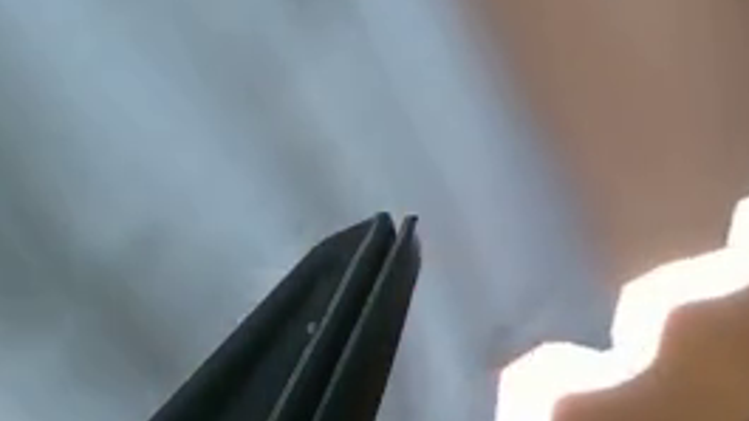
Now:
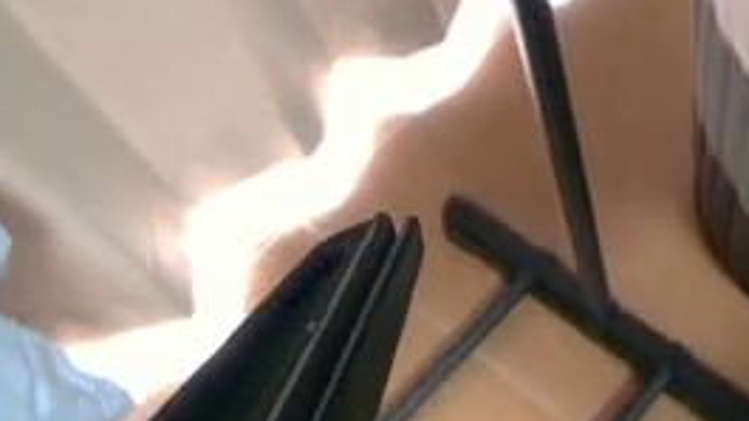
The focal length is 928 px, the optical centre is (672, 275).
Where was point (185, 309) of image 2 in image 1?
[608, 344]
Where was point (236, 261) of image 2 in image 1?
[658, 309]
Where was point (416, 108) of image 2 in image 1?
out of view
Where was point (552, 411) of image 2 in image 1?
out of view
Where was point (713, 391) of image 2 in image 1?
out of view
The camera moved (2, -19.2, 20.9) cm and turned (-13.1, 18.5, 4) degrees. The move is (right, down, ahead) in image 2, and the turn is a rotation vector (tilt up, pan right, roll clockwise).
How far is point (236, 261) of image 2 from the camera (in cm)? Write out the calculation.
Same point in image 1: (658, 309)
Lens distortion: small
With the camera's turn undone = (658, 309) rotated by (13.1, -18.5, -4) degrees = (336, 101)
Disparity in y = 101 - 261 = -160 px
Pixels from centre = 101 - 275 = -174 px
Depth = (focal length * move down - pixels from centre * move ahead) / disparity = (928 * (-19.2) - (-174) * 20.9) / (-160) = (-17817.6 - (-3636.6)) / (-160) = -14181 / (-160) = 88.6 cm
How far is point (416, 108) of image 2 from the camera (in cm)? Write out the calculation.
Same point in image 1: out of view, so can't triangulate
Depth by eye ≈ 96.5 cm
